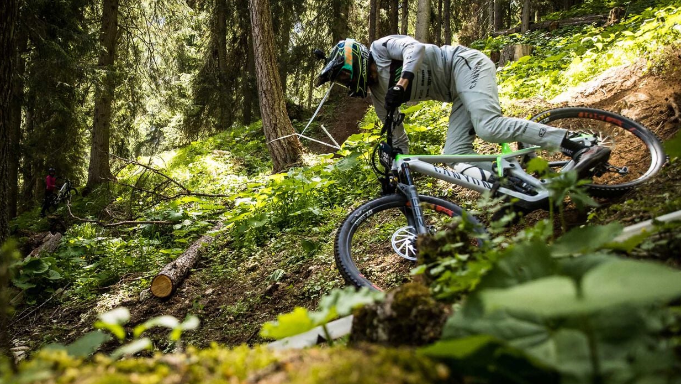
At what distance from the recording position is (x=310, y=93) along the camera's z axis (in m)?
24.0

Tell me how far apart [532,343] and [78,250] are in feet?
28.0

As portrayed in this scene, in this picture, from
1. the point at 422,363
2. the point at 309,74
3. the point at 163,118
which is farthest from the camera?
the point at 309,74

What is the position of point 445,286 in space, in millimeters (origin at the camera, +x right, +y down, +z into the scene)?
(451, 405, 1773)

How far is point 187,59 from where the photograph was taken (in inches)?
682

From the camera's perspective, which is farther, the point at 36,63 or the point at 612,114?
the point at 36,63

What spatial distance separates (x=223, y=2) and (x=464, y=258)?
18.4 meters

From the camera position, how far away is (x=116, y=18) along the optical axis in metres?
14.0

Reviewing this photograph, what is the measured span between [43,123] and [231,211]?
10199 mm

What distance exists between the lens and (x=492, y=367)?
38.4 inches

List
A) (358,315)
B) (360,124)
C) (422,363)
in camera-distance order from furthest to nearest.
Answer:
(360,124) > (358,315) > (422,363)

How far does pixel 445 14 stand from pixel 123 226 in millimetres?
15988

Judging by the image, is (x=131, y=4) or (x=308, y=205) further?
(x=131, y=4)

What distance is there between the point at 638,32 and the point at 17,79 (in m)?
13.1

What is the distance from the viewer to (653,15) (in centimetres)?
884

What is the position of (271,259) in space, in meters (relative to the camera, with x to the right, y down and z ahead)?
(-0.92, 0.89, 5.46)

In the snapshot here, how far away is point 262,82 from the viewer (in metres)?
9.44

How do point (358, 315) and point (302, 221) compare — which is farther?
point (302, 221)

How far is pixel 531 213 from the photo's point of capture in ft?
14.2

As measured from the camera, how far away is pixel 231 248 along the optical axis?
254 inches

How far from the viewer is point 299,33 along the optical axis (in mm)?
20569

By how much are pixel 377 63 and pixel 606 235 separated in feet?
9.88

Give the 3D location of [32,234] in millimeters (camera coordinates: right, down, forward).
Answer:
(-8095, 1125, 10790)
